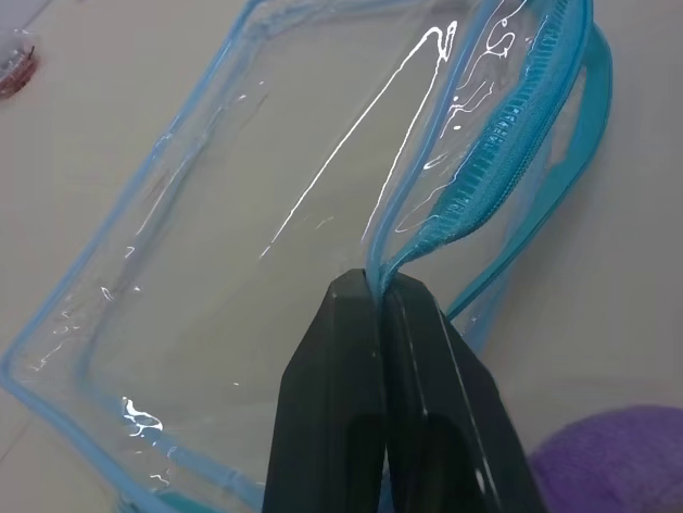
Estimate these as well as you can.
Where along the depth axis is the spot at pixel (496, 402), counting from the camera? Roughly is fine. 6cm
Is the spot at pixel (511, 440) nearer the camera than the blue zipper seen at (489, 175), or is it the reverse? the spot at pixel (511, 440)
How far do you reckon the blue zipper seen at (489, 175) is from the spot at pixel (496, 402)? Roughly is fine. 5cm
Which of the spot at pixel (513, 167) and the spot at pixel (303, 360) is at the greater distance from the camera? the spot at pixel (513, 167)
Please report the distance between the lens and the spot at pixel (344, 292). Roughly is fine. 8cm
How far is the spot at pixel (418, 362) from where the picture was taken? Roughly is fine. 6cm
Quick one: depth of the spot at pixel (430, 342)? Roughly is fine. 7cm
